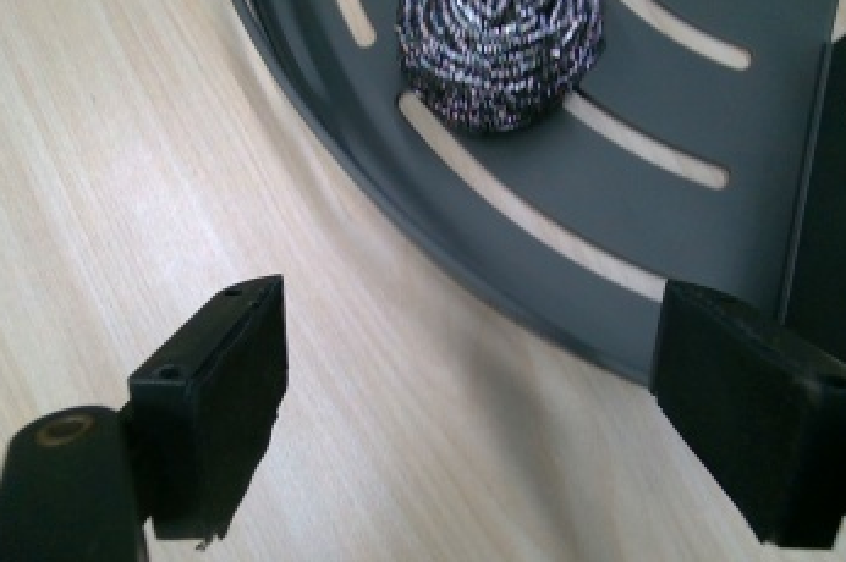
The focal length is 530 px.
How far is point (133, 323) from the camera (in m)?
0.180
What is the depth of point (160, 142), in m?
0.184
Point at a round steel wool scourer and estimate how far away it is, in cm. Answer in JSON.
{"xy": [500, 32], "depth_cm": 13.7}
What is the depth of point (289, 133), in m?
0.181
